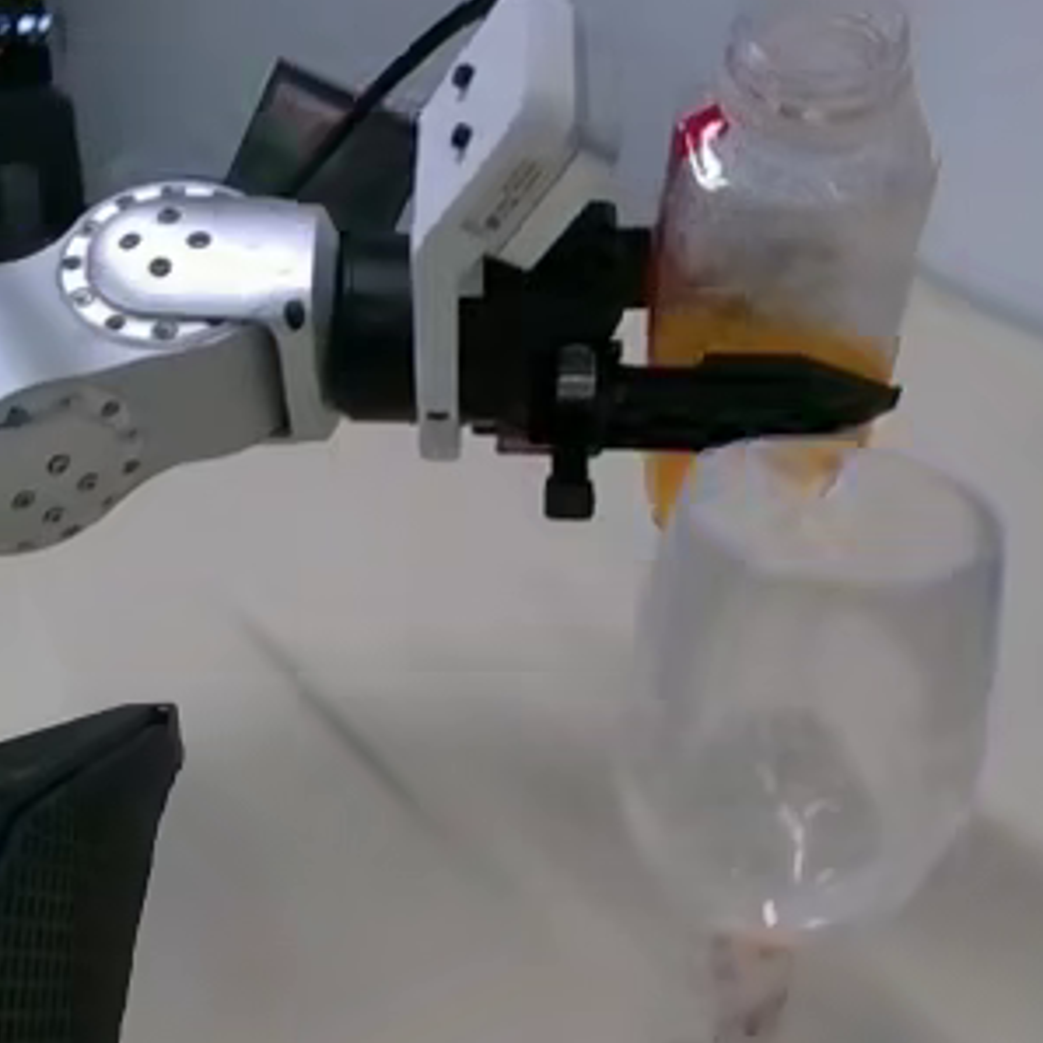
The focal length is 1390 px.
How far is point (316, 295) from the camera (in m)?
0.317
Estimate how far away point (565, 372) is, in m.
0.326
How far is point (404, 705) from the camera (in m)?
0.470
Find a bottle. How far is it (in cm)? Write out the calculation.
Location: (796, 194)
Endpoints: (673, 159), (935, 181)
Apparent span = sqrt((935 - 673)^2 + (181 - 159)^2) = 263 px
Physical span: about 5.8 cm
Distance from the camera = focal length * physical span / apparent span = 1390 * 5.8 / 263 = 30.7 cm
